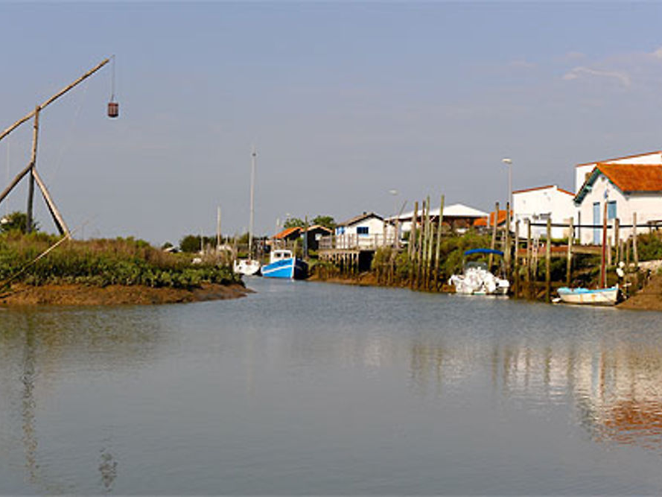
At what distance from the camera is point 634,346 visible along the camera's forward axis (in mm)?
24118

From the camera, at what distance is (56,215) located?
131 ft

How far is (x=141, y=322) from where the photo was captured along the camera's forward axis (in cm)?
2817

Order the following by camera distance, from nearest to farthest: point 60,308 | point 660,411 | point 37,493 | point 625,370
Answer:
point 37,493 < point 660,411 < point 625,370 < point 60,308

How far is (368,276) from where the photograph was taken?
3052 inches

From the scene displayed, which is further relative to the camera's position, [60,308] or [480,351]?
[60,308]

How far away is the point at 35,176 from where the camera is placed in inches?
1600

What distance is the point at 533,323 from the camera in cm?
3174

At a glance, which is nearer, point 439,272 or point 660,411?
point 660,411

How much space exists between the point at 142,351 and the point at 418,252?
4492 cm

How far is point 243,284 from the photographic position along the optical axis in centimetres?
5247

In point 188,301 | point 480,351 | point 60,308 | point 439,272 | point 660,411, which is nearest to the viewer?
point 660,411

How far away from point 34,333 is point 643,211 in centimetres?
4085

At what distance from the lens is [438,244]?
187 ft

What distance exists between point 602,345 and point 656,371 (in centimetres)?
546

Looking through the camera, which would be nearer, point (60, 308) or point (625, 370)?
point (625, 370)

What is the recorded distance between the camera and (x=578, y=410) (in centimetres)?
1412

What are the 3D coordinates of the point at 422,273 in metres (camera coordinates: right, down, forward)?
(6.32, 1.75, 60.71)

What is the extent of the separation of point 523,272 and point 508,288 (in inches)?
57.9

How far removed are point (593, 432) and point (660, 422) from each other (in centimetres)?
144

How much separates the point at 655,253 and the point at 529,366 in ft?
93.0

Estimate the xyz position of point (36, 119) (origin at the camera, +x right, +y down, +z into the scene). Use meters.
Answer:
(-13.48, -5.89, 40.45)

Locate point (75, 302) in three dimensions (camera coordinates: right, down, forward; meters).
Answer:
(-9.78, 2.08, 33.87)
